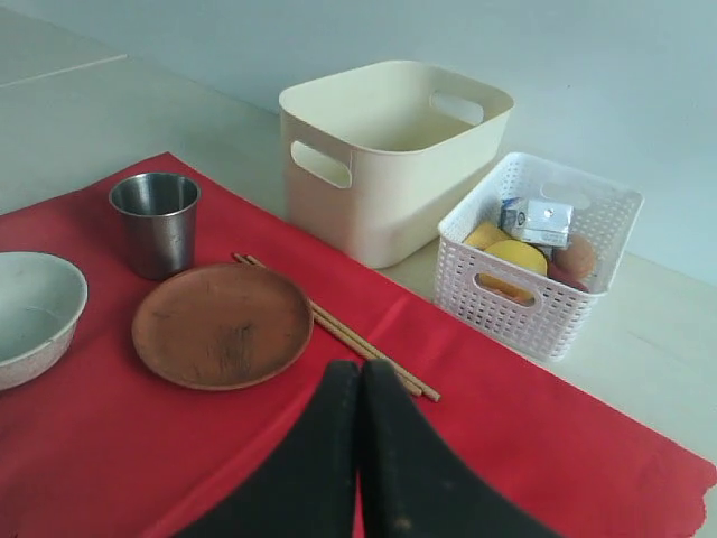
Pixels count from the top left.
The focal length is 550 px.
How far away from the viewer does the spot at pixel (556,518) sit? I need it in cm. The estimated depth of the spot at pixel (556,518) from the camera is 37.0 cm.
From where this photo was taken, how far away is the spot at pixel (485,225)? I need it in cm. From where the picture was taken, the spot at pixel (485,225) is about 59.4 cm away.
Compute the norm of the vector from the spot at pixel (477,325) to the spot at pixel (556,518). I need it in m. Taking depth into account, the spot at pixel (477,325) and the spot at pixel (556,518) are 0.182 m apart.
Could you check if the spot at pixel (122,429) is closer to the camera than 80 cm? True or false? true
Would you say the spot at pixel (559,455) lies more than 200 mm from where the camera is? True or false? true
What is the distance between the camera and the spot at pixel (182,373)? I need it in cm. The distance between the lens and the spot at pixel (182,373) is 43.0 cm.
